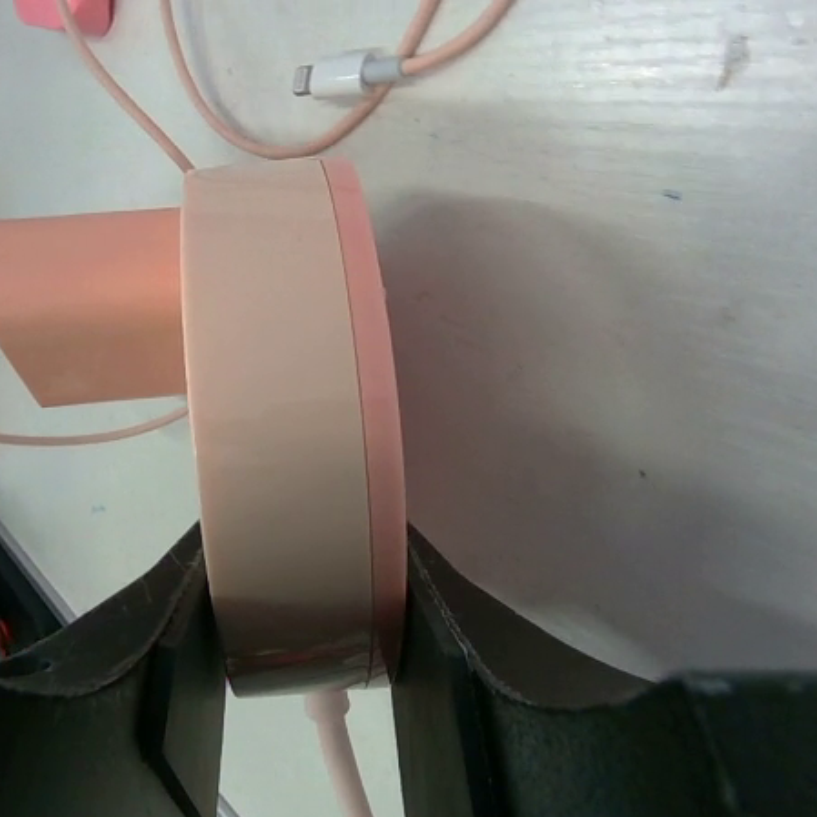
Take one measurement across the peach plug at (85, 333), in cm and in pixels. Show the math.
True size ≈ 3.9 cm
Edges: (77, 215), (91, 403)
Apparent size = √((91 - 77)² + (403 - 215)²) = 189 px
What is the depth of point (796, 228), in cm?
10.5
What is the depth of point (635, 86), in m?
0.12
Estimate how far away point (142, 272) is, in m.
0.13
